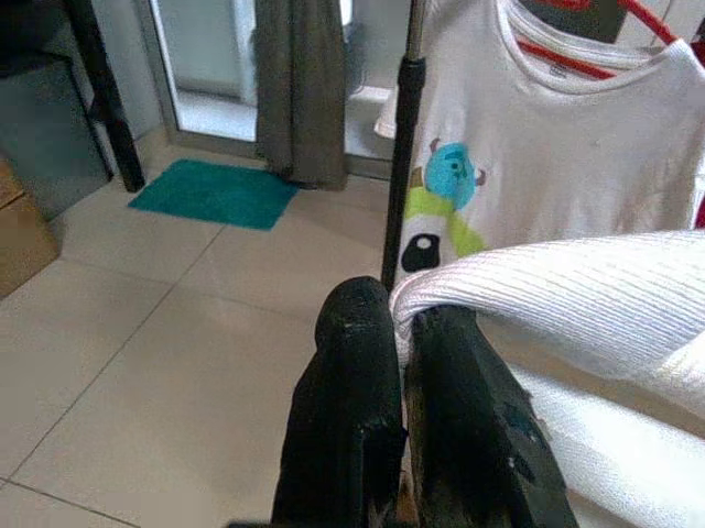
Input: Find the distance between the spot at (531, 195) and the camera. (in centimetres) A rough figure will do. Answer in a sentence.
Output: The z-distance from the camera to the spot at (531, 195) is 50 cm.
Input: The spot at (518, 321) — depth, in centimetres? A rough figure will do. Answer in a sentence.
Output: The range from the camera to the spot at (518, 321) is 8 cm.
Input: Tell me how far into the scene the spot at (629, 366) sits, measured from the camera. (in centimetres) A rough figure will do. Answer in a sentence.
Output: The picture puts the spot at (629, 366) at a depth of 9 cm.
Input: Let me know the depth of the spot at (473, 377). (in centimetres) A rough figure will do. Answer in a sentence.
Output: The spot at (473, 377) has a depth from the camera of 7 cm.
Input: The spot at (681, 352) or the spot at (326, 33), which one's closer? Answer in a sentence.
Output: Of the spot at (326, 33) and the spot at (681, 352), the one in front from the camera's view is the spot at (681, 352).
